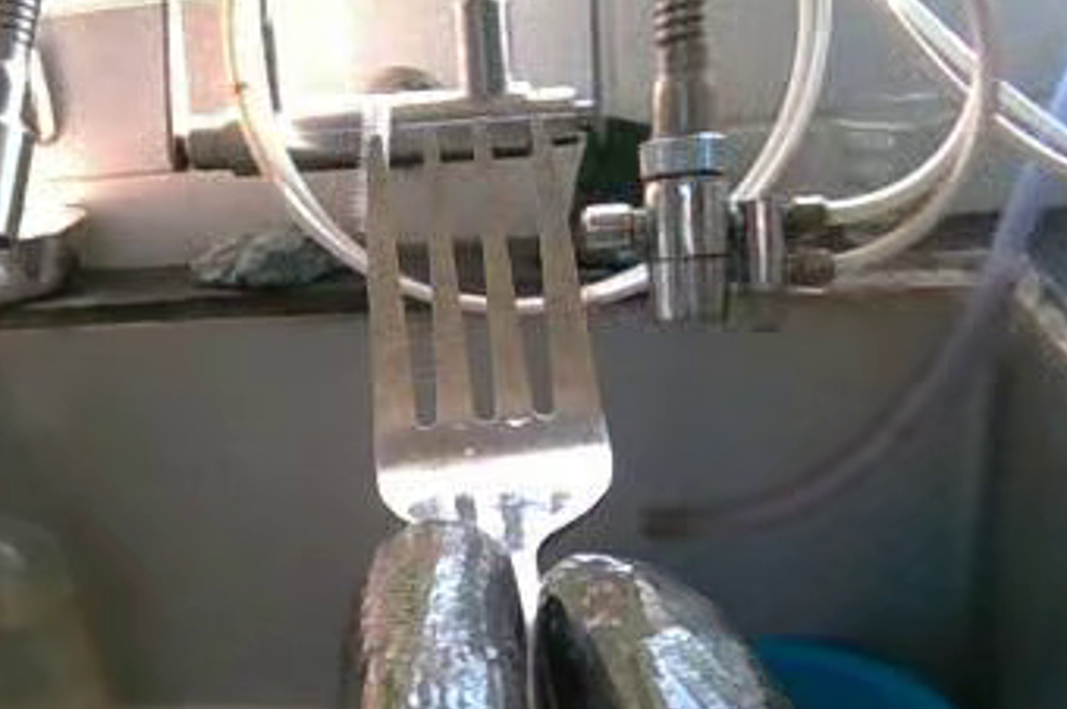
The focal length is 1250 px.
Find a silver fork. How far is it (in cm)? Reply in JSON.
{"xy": [516, 469], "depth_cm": 12.8}
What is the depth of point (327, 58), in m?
0.54
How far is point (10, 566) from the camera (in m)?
0.59
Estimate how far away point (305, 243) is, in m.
0.55
